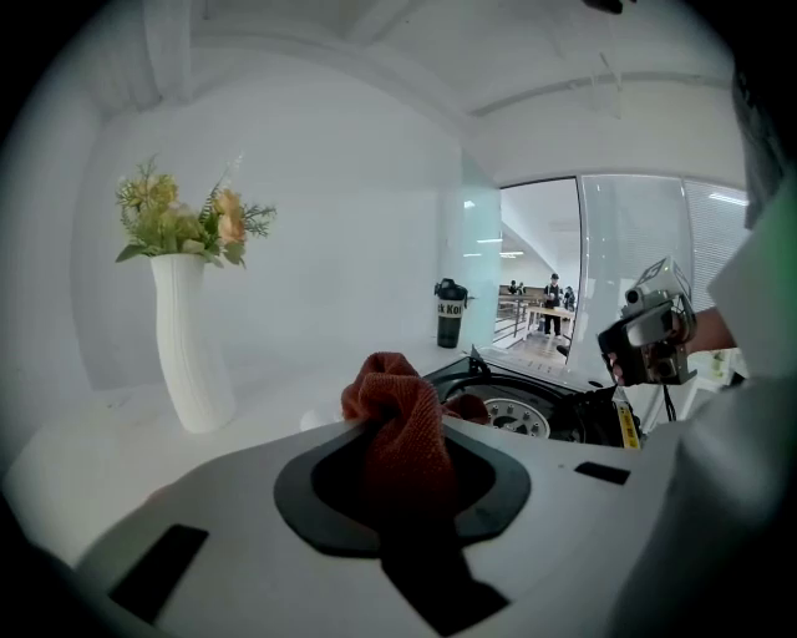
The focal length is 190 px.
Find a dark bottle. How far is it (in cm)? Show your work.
Pixel: (452, 298)
Edges: (451, 279), (451, 348)
Size in the image = 348 − 279 = 69 px
Actual size ≈ 21.2 cm
Distance from the camera = focal length × actual size ÷ size in the image = 190 × 21.2 ÷ 69 = 58.4 cm
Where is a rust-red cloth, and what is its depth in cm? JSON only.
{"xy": [411, 409], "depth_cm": 8.3}
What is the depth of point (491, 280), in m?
1.855
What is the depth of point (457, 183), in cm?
128.9
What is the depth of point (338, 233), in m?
0.826
